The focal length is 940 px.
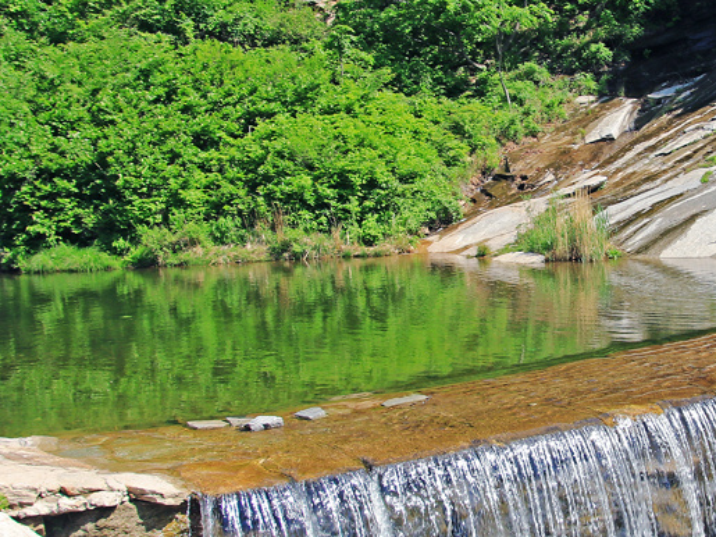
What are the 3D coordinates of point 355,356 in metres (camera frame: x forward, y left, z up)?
(9.62, 0.00, -0.88)

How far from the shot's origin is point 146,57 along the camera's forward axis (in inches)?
921

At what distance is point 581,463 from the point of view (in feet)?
19.3

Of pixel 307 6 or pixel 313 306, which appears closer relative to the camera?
pixel 313 306

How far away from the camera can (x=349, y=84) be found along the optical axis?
75.6ft

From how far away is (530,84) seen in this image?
2520 centimetres

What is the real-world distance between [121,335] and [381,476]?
6975 millimetres

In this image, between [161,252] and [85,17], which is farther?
[85,17]

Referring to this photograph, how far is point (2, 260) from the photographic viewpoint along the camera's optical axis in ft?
76.8

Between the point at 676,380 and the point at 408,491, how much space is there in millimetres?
2692

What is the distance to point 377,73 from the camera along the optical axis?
24.6 meters

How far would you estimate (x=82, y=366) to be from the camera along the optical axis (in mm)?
10066

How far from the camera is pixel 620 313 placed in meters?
10.9

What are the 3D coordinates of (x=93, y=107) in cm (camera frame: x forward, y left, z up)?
(2305, 583, 366)

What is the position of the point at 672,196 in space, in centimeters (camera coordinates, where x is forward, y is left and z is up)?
(1805, -624, 143)

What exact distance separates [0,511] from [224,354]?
17.0ft

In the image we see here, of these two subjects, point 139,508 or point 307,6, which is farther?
point 307,6

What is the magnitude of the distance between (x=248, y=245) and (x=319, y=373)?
1287 cm

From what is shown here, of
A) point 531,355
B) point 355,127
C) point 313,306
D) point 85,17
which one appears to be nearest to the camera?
point 531,355

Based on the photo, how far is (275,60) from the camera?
78.2 ft

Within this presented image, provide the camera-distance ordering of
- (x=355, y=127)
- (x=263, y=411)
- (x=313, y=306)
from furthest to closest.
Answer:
(x=355, y=127) > (x=313, y=306) > (x=263, y=411)

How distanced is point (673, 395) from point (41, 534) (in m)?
4.10

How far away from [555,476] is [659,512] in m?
0.81
